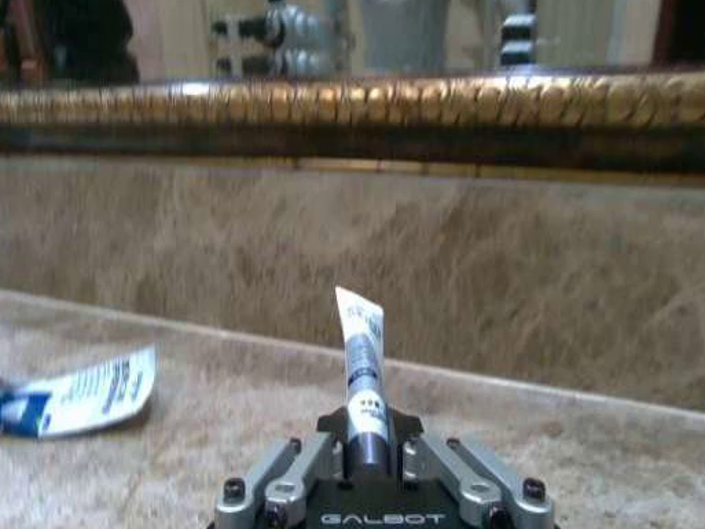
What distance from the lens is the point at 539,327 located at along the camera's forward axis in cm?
34.6

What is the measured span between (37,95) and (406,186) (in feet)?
1.216

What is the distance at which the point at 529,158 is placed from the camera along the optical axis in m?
0.320

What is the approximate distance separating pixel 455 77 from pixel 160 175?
0.280m

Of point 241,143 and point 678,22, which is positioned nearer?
point 241,143

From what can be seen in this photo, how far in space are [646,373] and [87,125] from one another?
0.510 metres

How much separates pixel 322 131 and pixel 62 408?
0.859 ft

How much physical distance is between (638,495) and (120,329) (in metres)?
0.466

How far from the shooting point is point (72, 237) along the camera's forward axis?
0.480 m

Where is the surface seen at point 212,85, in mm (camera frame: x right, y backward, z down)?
(-118, -373, -112)

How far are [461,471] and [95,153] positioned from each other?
1.432 ft

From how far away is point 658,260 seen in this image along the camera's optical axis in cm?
31.0

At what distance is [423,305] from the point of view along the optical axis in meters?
0.371

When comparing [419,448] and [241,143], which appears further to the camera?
[241,143]

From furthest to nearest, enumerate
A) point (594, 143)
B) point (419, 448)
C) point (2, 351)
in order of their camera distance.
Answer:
point (2, 351) > point (594, 143) > point (419, 448)

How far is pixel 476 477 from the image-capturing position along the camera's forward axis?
0.147 m

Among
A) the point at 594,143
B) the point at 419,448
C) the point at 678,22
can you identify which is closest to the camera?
the point at 419,448

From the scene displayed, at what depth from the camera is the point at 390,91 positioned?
1.068 ft

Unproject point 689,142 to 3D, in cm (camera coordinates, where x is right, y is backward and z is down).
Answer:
(21.2, -28.4, -5.8)

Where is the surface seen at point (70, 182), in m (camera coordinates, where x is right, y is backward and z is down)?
(-0.296, -0.461, -0.065)

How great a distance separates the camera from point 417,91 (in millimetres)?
319

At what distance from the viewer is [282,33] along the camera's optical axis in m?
1.069
